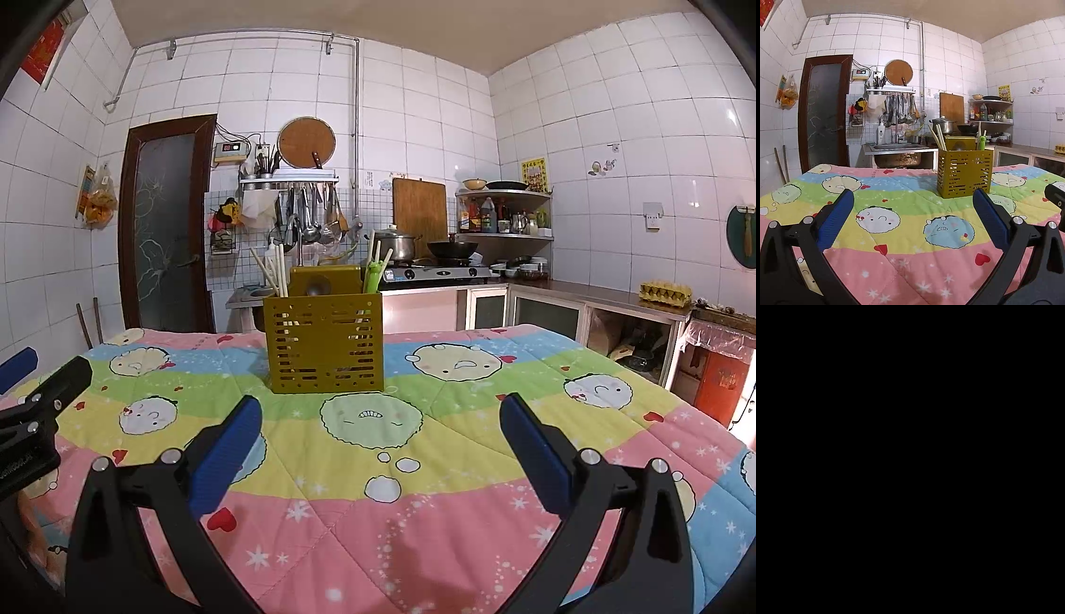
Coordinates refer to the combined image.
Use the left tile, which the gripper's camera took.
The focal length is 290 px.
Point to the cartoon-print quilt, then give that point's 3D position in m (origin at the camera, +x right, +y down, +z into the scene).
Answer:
[425, 472], at (0.039, 0.137, 0.217)

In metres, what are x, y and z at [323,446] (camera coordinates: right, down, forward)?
(-0.054, 0.131, 0.255)

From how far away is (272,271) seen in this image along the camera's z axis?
0.41 metres

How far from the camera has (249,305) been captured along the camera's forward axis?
3.603 feet

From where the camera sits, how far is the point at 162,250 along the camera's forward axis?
1382 mm

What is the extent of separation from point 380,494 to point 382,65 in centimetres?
248.5

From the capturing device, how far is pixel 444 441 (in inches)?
10.08

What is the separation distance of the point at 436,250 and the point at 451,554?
168.2 centimetres

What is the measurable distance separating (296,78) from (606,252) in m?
2.37

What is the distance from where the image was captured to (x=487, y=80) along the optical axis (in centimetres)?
202.1

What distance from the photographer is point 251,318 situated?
4.141ft

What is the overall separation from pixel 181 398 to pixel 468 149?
248.1cm

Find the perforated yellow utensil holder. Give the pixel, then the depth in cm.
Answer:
[325,342], 36.2 cm

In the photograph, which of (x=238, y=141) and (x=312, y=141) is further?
(x=312, y=141)

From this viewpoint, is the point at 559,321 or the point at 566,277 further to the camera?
the point at 566,277

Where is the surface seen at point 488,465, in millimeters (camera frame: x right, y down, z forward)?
(95, 135, 214)

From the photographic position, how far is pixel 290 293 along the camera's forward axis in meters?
0.42

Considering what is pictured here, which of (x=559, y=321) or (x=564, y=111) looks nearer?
(x=559, y=321)

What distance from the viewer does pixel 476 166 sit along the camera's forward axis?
6.946 ft
